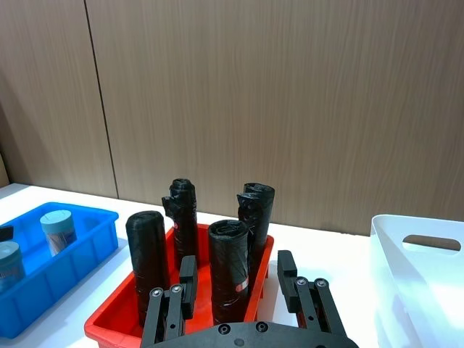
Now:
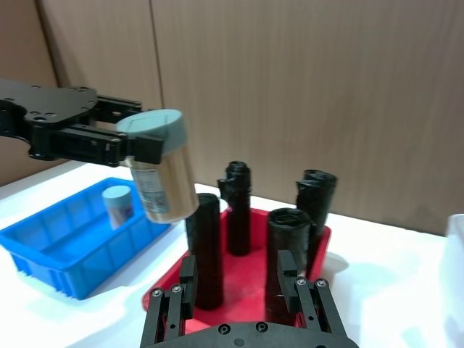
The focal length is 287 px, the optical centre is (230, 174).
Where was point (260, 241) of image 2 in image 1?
[207, 255]
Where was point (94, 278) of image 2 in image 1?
[30, 312]
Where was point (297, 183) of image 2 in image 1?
[238, 196]
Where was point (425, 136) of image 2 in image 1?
[349, 148]
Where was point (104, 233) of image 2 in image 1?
[42, 262]
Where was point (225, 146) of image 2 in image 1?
[171, 164]
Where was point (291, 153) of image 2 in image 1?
[235, 168]
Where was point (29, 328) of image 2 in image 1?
out of view
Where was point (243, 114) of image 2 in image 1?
[188, 133]
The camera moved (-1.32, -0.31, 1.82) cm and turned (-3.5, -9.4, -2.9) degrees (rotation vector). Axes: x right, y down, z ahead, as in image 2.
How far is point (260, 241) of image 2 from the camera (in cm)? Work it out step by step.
In image 1: (207, 255)
Lens distortion: small
Without the rotation = (207, 255) rotated by (3.5, 9.4, 2.9) degrees = (251, 236)
Shift in x = 251 − 260 = -9 px, too small to triangulate
Estimated depth ≈ 49.1 cm
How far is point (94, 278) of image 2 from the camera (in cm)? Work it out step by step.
In image 1: (30, 312)
Lens distortion: small
Without the rotation = (30, 312) rotated by (3.5, 9.4, 2.9) degrees = (92, 272)
Shift in y = 272 − 278 = -6 px, too small to triangulate
Estimated depth ≈ 41.3 cm
